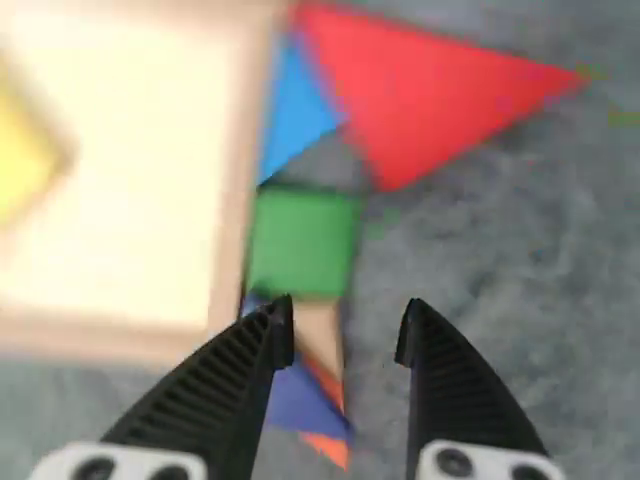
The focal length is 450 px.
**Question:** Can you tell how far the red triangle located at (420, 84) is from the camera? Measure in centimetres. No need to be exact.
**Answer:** I'd estimate 15 cm.

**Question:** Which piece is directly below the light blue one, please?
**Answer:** The green square

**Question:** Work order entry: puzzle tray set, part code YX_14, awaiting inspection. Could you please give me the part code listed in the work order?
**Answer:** YX_14

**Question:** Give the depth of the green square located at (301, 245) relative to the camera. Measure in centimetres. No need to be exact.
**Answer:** It's roughly 16 cm from the lens.

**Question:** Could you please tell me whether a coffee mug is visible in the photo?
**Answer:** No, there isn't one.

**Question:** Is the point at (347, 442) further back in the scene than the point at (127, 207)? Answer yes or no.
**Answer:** yes

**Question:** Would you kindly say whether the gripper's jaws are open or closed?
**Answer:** Open

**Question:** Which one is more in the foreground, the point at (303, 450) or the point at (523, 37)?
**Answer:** The nearer one is the point at (523, 37).

